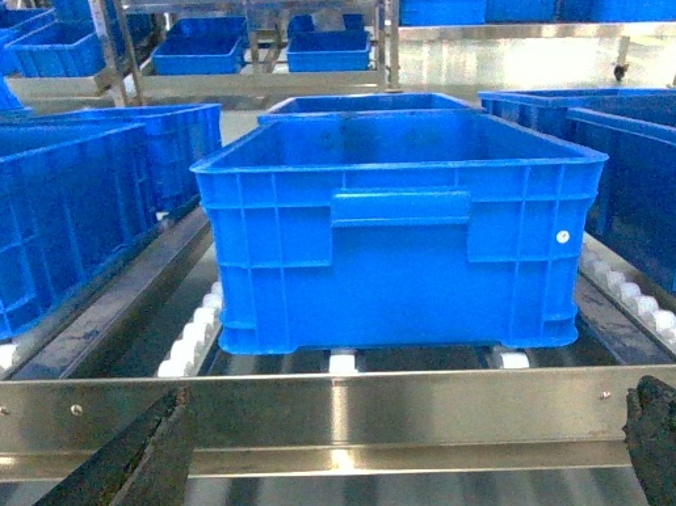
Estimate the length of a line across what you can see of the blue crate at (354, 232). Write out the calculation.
Actual span ~ 28.8 cm
Edge pixels: (216, 236), (582, 226)
Apparent span = sqrt((582 - 216)**2 + (236 - 226)**2) = 366 px
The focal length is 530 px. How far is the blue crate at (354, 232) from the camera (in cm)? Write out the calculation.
Depth = focal length * actual span / apparent span = 530 * 28.8 / 366 = 41.7 cm
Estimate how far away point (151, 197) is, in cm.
83.6
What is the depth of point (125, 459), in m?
0.077
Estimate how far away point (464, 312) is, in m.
0.439
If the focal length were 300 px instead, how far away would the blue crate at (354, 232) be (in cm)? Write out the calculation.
Depth = focal length * actual span / apparent span = 300 * 28.8 / 366 = 23.6 cm
